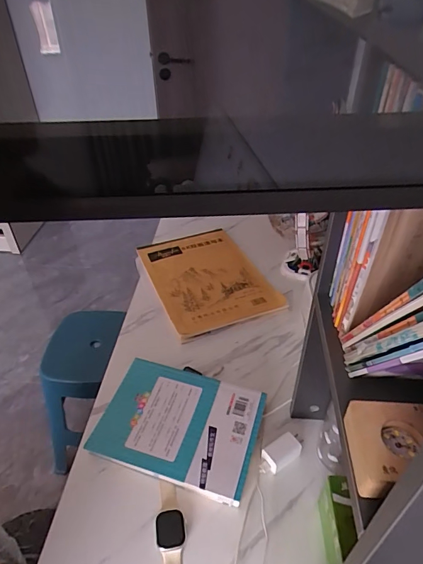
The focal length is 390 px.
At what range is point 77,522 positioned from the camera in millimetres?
562

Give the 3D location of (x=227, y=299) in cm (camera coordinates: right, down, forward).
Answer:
(3.7, 4.2, 89.9)

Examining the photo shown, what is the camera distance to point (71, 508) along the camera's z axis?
0.577 m

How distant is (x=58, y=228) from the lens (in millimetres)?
2635

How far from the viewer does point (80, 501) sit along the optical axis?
58.4 centimetres

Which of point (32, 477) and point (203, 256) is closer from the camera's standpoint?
point (203, 256)

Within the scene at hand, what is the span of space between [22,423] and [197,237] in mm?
1052

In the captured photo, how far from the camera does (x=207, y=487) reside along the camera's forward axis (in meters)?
0.556

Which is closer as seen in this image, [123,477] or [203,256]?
[123,477]

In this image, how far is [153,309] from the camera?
88.6 centimetres

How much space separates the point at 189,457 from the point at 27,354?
160.0 centimetres

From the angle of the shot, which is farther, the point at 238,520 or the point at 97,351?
the point at 97,351

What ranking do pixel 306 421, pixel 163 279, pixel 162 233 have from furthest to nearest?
1. pixel 162 233
2. pixel 163 279
3. pixel 306 421

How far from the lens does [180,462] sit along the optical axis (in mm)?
585

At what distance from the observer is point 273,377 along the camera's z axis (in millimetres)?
737

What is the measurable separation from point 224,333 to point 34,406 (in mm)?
1143

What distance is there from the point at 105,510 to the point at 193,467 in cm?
14.2

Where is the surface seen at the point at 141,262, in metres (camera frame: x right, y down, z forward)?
(-0.184, -0.051, 1.028)

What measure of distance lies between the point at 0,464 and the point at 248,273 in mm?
1168

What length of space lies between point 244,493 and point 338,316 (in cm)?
32.5

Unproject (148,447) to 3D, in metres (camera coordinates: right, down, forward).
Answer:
(-0.098, 0.258, 0.604)

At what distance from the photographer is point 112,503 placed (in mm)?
578

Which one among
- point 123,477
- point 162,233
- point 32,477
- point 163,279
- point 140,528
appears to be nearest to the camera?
point 140,528
